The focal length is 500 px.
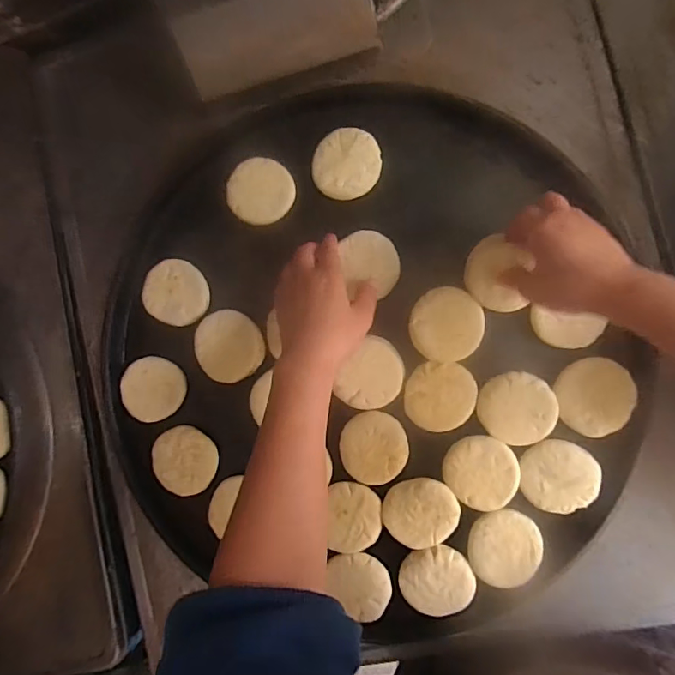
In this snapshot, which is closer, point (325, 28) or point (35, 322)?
point (325, 28)

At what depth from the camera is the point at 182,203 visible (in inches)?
22.13

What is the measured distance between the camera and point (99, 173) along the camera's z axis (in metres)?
0.590

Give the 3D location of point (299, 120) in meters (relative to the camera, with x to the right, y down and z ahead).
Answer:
(-0.041, -0.235, 0.538)

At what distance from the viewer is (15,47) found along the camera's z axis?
2.067ft

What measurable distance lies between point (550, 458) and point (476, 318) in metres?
0.148

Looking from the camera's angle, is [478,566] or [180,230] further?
[180,230]

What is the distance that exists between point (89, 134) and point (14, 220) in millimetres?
139

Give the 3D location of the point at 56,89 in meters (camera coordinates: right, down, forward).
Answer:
(-0.332, -0.293, 0.587)

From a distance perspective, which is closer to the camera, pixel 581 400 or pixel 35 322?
pixel 581 400

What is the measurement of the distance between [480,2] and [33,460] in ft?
2.311

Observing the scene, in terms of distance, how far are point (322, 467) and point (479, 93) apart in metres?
0.417

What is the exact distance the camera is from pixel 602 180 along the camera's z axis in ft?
1.658

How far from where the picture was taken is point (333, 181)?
1.652 feet

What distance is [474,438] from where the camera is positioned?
481 millimetres

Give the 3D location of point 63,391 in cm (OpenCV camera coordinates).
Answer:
(-32.8, 6.5, 59.6)

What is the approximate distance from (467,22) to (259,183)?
0.916ft

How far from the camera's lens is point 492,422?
0.475 m

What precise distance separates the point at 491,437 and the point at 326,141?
1.102 feet

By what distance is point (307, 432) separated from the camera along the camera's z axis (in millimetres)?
382

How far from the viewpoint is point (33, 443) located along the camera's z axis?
571 mm
